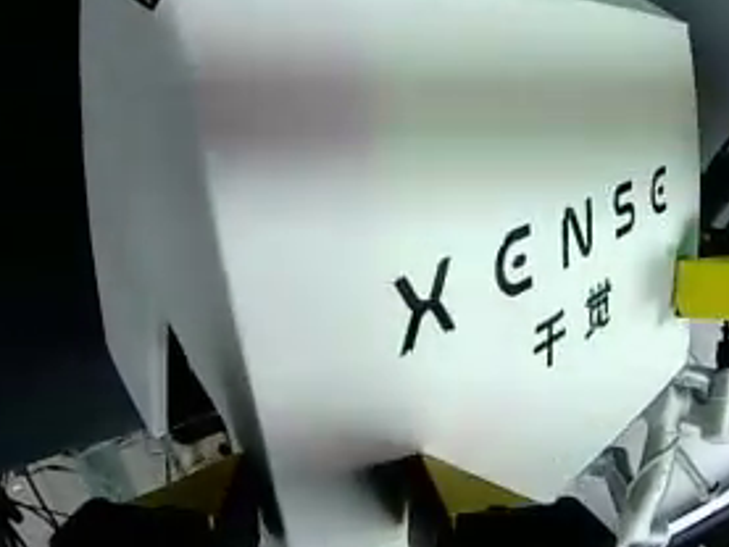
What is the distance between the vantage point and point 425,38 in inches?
3.85

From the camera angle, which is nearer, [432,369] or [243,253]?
[243,253]

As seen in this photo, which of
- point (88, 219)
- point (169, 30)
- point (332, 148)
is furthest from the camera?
point (88, 219)

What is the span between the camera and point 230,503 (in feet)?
0.303

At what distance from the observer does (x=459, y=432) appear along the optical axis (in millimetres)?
131

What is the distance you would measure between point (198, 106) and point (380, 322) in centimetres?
5.4

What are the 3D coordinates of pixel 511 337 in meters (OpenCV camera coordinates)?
(0.038, 0.016, 0.138)

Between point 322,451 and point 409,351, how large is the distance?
0.027 meters

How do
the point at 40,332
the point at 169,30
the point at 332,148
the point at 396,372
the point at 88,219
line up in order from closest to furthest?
the point at 169,30, the point at 332,148, the point at 396,372, the point at 88,219, the point at 40,332

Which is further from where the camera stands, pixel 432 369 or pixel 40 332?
pixel 40 332

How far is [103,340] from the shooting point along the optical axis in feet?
0.595

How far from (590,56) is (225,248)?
11.3 cm

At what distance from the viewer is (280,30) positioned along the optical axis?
7.8 cm

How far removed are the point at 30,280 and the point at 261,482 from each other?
92mm

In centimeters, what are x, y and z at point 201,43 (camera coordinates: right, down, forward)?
(-2.3, -3.3, 7.2)

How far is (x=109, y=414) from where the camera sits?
0.722 feet

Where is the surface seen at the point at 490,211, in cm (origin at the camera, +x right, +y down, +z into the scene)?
(2.8, -1.4, 12.1)

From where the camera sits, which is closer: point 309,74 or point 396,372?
point 309,74

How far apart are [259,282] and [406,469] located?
59 mm

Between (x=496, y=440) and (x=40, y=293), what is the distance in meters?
0.138

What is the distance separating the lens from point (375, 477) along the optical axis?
0.117 m

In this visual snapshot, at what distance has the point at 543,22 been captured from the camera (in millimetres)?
120

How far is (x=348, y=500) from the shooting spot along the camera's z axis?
0.116m
